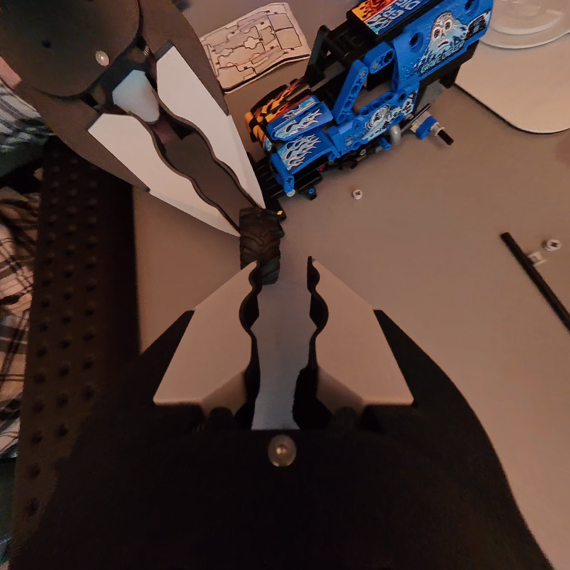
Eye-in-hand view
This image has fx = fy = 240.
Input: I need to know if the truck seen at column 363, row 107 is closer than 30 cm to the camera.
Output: Yep.
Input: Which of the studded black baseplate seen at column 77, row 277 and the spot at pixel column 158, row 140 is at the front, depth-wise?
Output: The spot at pixel column 158, row 140.
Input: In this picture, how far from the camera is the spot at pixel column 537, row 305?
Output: Roughly 15.6 cm.
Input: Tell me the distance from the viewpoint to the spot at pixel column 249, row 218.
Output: Roughly 15.5 cm.
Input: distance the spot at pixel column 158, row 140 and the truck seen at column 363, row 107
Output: Roughly 13.1 cm.
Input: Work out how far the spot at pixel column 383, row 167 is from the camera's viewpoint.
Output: Roughly 20.5 cm.
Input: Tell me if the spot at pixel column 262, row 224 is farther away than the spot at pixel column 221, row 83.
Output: Nope.
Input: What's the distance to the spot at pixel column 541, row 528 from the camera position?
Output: Roughly 12.8 cm.
